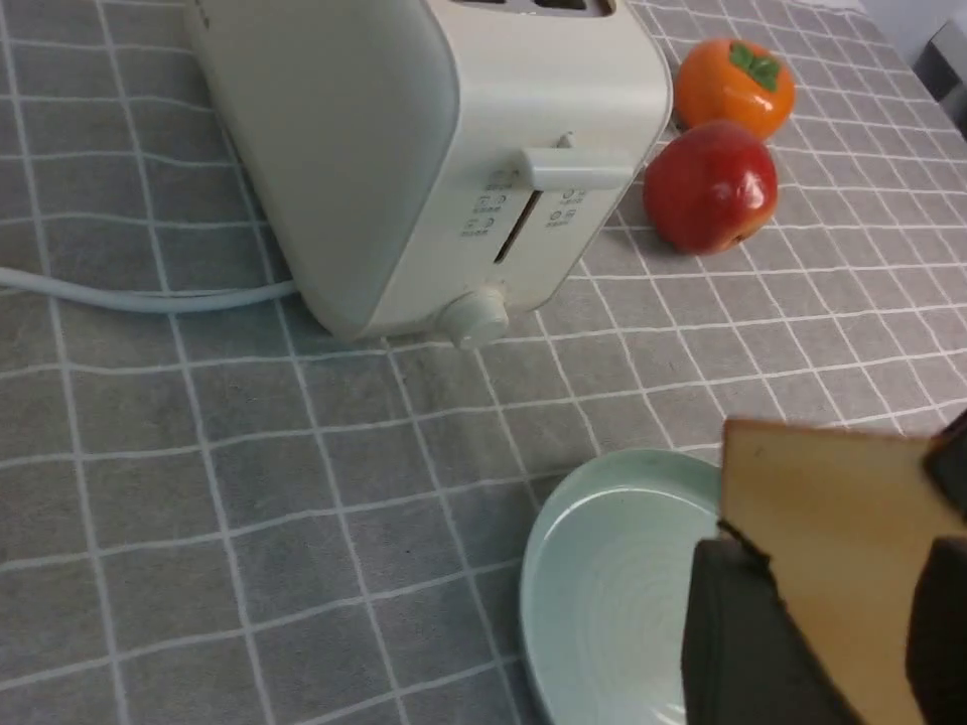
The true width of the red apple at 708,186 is 3.1 inches.
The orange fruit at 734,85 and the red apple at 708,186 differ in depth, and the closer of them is the red apple.
